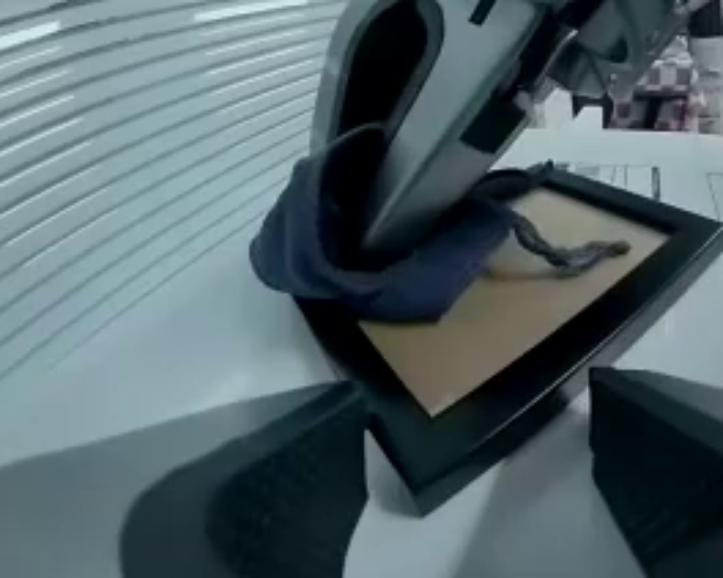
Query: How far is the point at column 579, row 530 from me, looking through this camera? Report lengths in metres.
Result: 0.092 m
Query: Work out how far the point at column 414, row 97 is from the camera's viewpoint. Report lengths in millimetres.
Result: 113 mm
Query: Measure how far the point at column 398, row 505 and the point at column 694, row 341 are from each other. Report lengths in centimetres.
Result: 10.9 cm
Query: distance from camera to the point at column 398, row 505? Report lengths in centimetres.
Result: 11.4 cm
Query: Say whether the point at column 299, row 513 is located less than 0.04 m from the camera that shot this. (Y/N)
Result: N
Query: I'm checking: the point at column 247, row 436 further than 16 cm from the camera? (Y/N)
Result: N
